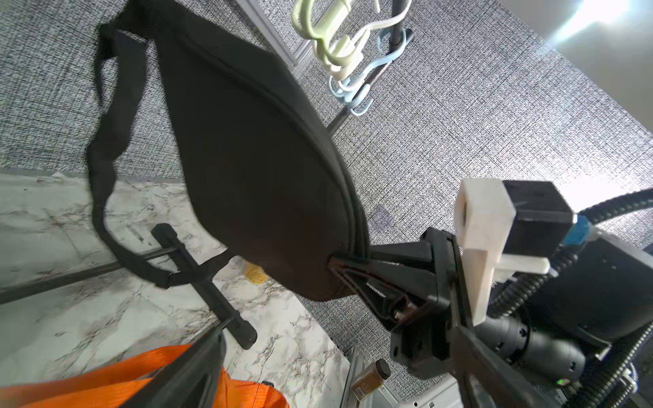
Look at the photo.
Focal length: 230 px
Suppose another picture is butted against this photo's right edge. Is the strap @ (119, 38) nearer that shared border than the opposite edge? no
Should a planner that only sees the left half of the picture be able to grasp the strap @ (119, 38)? yes
